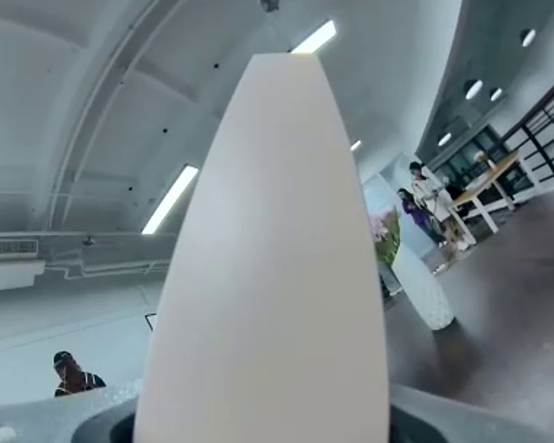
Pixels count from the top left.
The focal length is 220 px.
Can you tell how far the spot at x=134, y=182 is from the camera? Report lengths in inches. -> roughly 121 in
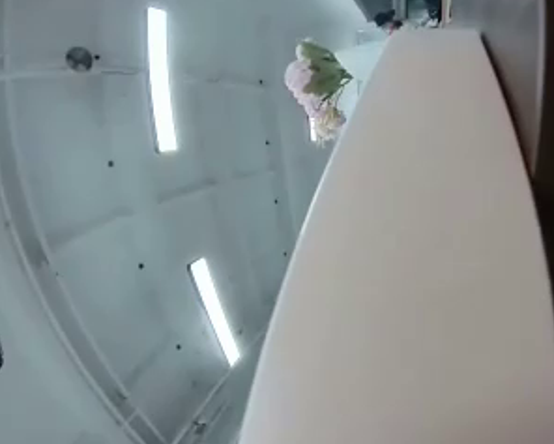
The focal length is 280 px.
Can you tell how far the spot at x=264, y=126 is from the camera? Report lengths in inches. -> roughly 213 in
